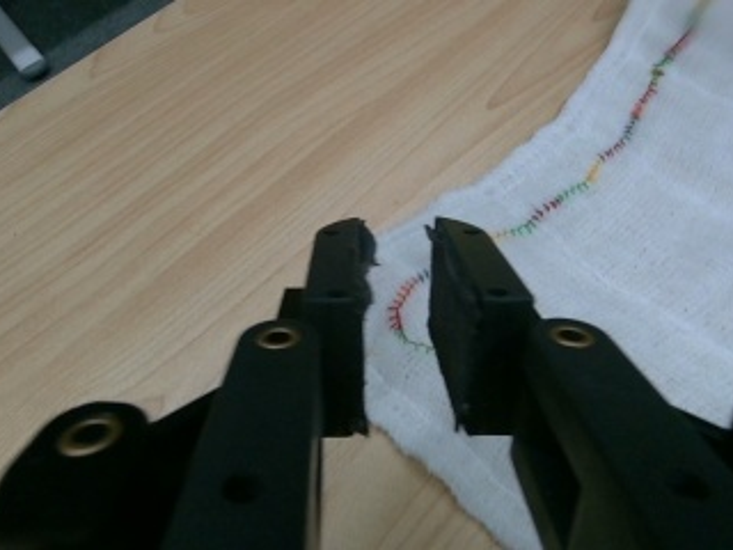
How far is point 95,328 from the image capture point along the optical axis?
18.3 centimetres

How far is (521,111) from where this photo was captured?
212mm

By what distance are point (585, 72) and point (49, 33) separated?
162.4 centimetres

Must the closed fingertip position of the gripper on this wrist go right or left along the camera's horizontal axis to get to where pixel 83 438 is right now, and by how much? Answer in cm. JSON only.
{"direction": "left", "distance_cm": 3.9}

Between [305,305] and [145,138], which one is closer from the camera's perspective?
[305,305]

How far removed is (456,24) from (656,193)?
12.6 cm

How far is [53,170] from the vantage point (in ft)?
0.730

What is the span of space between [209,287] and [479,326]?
0.426ft

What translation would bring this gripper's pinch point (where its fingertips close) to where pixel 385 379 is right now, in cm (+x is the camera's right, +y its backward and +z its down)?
(0.2, -5.5, 3.9)

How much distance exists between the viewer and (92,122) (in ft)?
0.771

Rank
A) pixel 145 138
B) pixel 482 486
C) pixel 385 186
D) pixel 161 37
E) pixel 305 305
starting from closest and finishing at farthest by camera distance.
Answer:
1. pixel 305 305
2. pixel 482 486
3. pixel 385 186
4. pixel 145 138
5. pixel 161 37

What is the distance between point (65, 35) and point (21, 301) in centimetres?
151.7

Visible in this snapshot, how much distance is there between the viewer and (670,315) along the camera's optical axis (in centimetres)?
16.4

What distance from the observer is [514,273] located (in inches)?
3.51

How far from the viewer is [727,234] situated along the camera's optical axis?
0.176m

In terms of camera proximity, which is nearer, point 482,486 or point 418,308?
point 482,486

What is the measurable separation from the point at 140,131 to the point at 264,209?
80mm

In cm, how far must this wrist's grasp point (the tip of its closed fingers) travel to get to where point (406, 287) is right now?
7.2

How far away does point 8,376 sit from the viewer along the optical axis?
177 millimetres

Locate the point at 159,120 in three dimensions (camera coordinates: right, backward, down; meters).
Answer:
(-0.097, -0.231, -0.072)

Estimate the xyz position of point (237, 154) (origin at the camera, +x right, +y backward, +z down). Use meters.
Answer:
(-0.056, -0.216, -0.052)

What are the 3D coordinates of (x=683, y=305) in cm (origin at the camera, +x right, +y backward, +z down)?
(10.6, -16.5, 1.0)

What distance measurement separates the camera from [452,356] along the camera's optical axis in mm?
97

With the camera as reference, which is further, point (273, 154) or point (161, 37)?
point (161, 37)

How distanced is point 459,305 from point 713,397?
0.111 metres

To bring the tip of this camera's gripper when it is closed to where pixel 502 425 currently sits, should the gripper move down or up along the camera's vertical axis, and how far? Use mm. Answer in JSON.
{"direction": "down", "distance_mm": 32}

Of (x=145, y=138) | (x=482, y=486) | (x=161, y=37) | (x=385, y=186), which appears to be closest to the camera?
(x=482, y=486)
